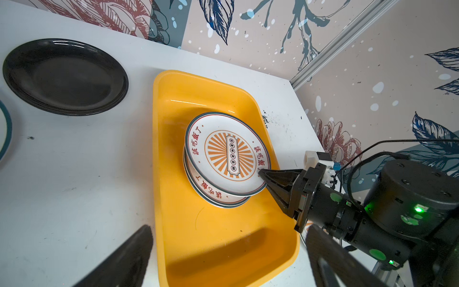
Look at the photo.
The sideways correction needed to align the end effector with the black plate at (61, 74) is 28.4 cm left.
The forward distance from the fingertips along the tool axis to the black plate at (61, 74) is 22.9 cm.
The camera is separated from the top plate at (227, 152) by 32.1 cm.
